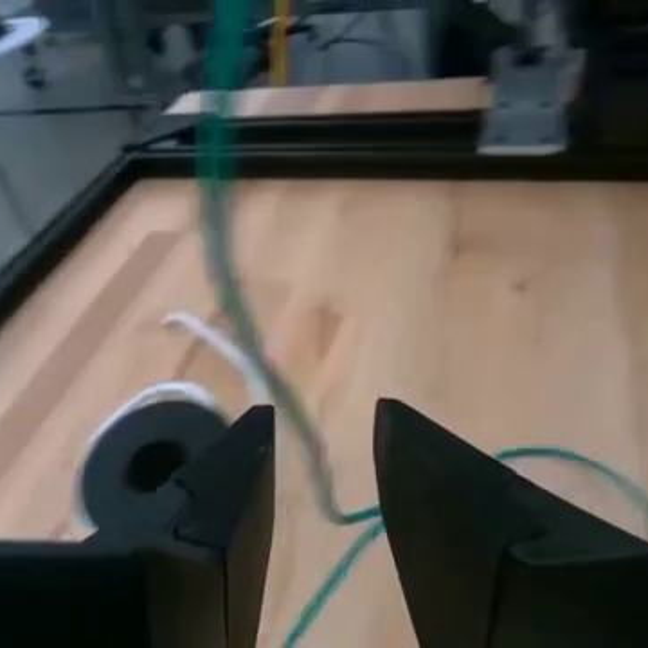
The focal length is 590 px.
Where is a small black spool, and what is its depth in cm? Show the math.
Position in the image: (166, 432)
Endpoints: (83, 501), (198, 405)
Span in the image = √((198 - 83)² + (501 - 405)²) = 150 px
Physical span ≈ 5.9 cm
Distance = focal length · physical span / span in the image = 590 · 5.9 / 150 = 23.2 cm
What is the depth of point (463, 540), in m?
0.068
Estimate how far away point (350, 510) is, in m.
0.240
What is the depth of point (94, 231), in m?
0.449
